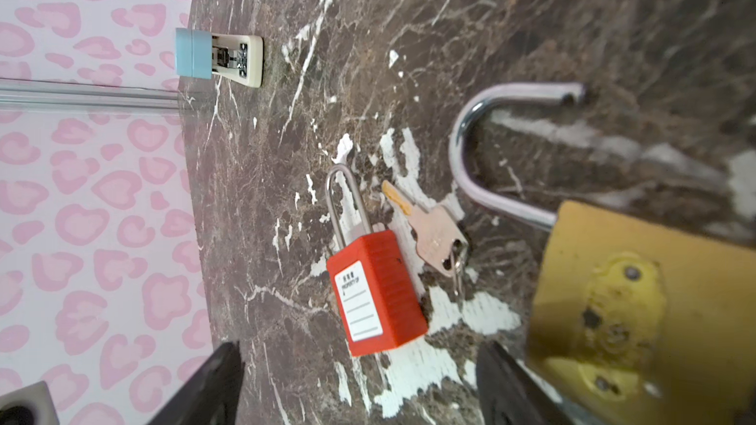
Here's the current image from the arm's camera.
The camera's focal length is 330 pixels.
Would it be wrong to deny that the thin key @ (441, 242) is to the right of the brass padlock @ (659, 309), from the camera's perspective? Return JSON.
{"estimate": "no"}
Between the red padlock @ (379, 305) and the brass padlock @ (659, 309), which would max() with key set to pixel x return, the brass padlock @ (659, 309) or the red padlock @ (379, 305)? Return JSON.
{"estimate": "the brass padlock"}
Adding atmospheric haze in post, where far objects fade toward gray, which of the thin key @ (441, 242) or the brass padlock @ (659, 309) would fade more toward gray? Return JSON.
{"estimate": "the thin key"}
